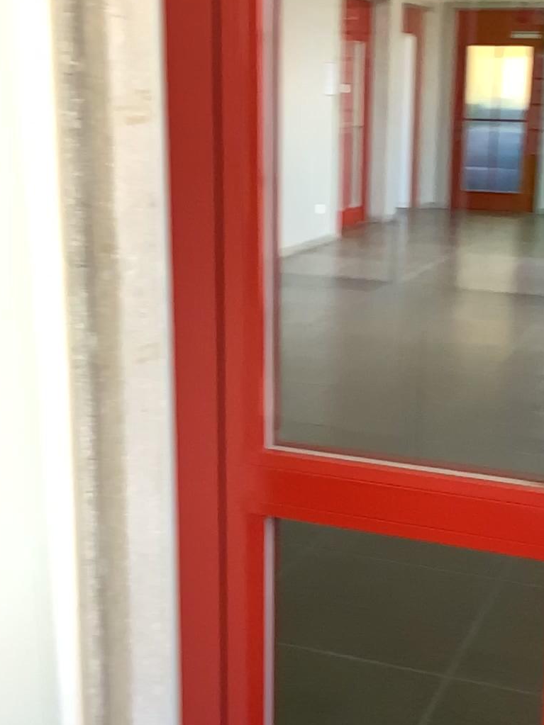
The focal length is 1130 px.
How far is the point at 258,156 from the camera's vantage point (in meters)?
1.42

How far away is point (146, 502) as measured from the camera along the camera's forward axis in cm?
158

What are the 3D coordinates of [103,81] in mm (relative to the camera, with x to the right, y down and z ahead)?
(-206, -347, 1431)

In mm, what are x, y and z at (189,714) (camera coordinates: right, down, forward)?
(-119, 507, 1628)

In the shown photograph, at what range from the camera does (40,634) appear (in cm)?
159

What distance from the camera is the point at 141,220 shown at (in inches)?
58.8

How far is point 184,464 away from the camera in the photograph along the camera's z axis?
155 cm

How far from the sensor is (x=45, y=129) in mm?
1407

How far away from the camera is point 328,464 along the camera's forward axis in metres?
1.51

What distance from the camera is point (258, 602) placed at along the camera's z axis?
5.19ft

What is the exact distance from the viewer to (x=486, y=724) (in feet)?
9.22

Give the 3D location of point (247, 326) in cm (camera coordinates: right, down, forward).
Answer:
(-3, -5, 148)
